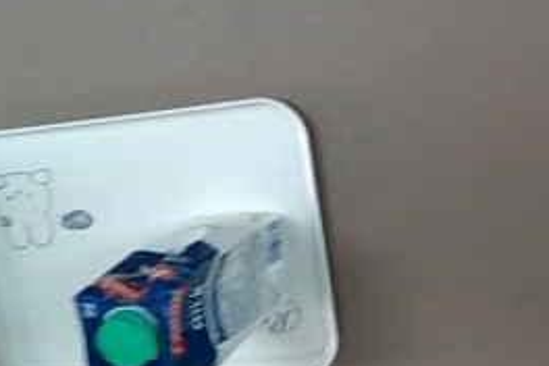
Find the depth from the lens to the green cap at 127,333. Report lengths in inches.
17.3 inches
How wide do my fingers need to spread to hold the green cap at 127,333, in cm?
3.3 centimeters
